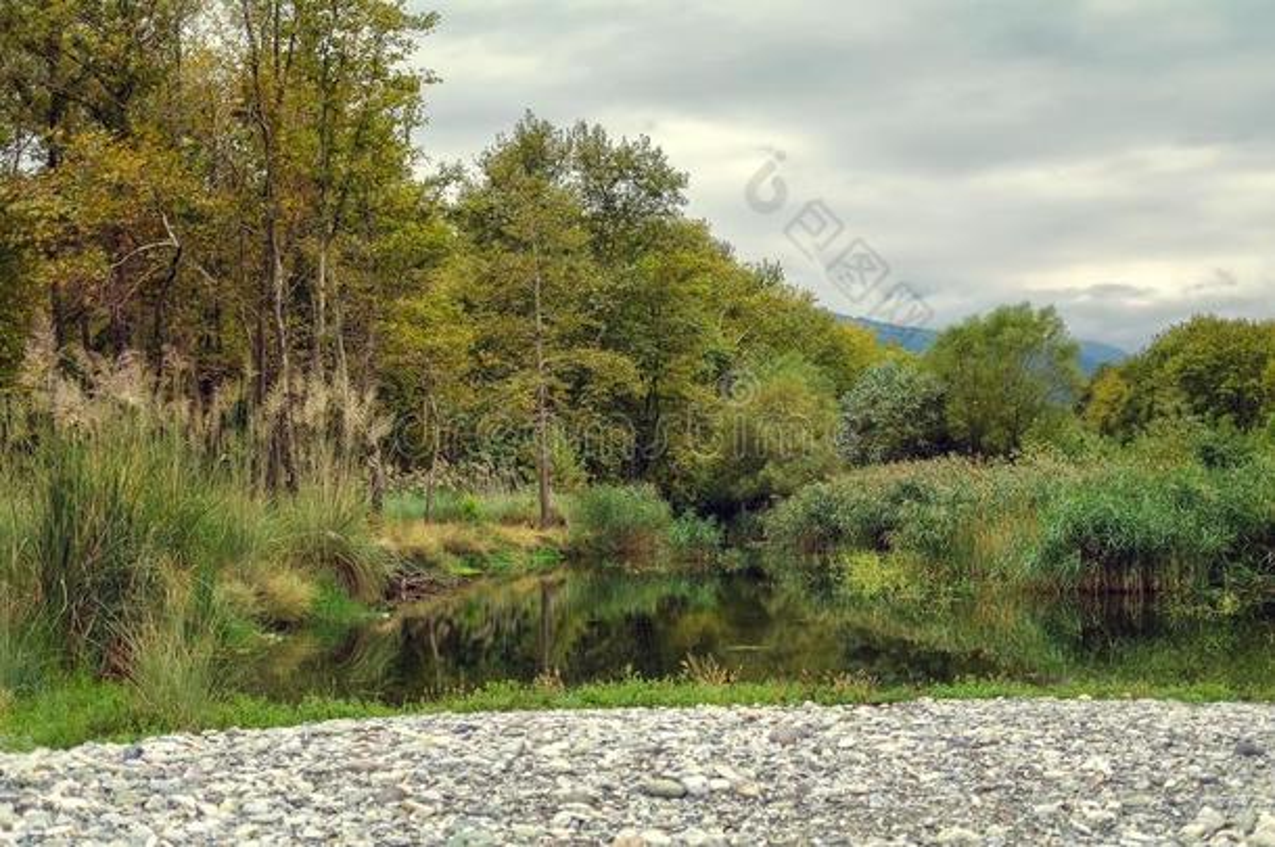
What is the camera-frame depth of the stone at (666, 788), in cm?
648.4
